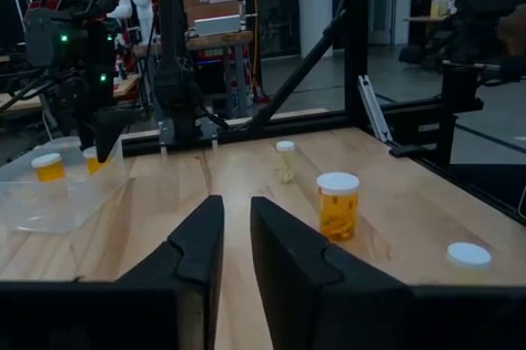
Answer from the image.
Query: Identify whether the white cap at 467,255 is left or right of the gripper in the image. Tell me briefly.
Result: Confirmed: right.
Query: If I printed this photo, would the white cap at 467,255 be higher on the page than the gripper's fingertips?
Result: No.
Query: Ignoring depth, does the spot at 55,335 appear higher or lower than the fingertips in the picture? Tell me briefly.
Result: The spot at 55,335 is lower in the picture.
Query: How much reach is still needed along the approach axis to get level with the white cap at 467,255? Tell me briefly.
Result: 129 mm along the approach axis.
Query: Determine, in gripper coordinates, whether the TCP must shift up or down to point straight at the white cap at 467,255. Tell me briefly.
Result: It's down.
